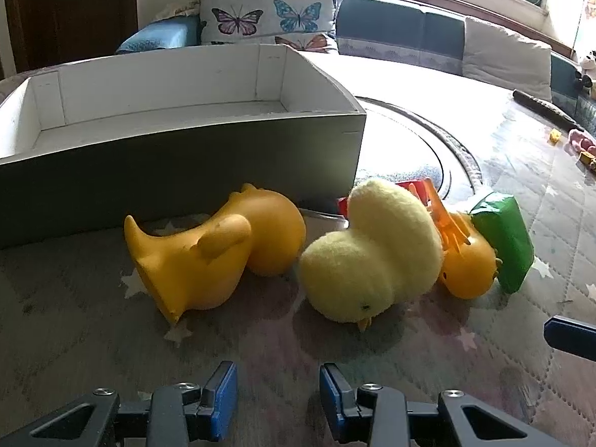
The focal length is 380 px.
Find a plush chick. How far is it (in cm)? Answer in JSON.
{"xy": [372, 265], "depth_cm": 17.4}
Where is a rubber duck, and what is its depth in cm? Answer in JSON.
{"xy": [190, 269], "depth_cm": 16.6}
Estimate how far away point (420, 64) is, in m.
1.664
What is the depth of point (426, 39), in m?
1.574
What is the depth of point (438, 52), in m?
1.610
